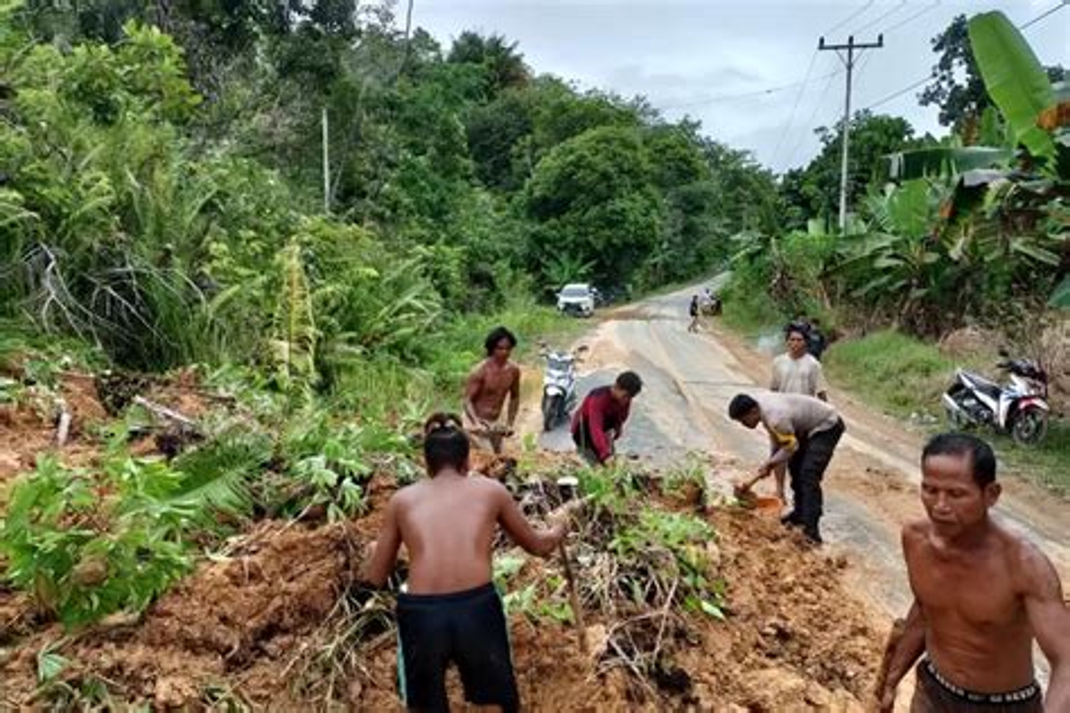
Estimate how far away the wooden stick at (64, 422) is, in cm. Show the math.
Edge pixels: (64, 400), (60, 446)
Actual size ~ 28.6 cm
Size in pixels = sqrt((64 - 60)**2 + (446 - 400)**2) = 46 px
Focal length ~ 1010 px
Depth = focal length * actual size / size in pixels = 1010 * 28.6 / 46 = 628.0 cm
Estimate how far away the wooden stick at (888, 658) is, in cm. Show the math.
Edge pixels: (902, 618), (873, 708)
Actual size ~ 33.4 cm
Size in pixels = sqrt((902 - 873)**2 + (708 - 618)**2) = 95 px
Depth = focal length * actual size / size in pixels = 1010 * 33.4 / 95 = 355.1 cm
